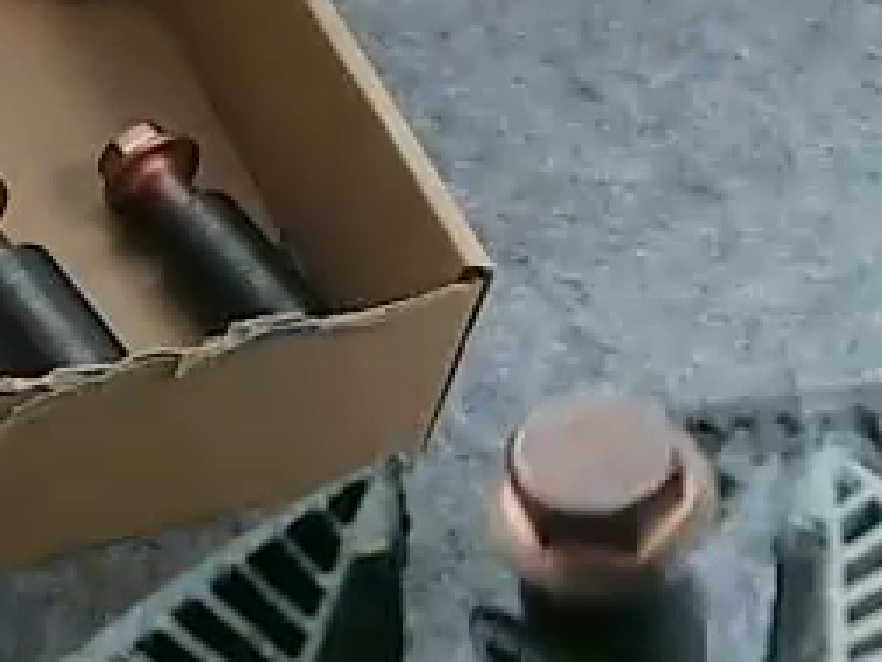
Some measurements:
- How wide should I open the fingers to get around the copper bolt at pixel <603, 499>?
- 2.0 centimetres
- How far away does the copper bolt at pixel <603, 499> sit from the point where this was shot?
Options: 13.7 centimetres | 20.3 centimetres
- 13.7 centimetres
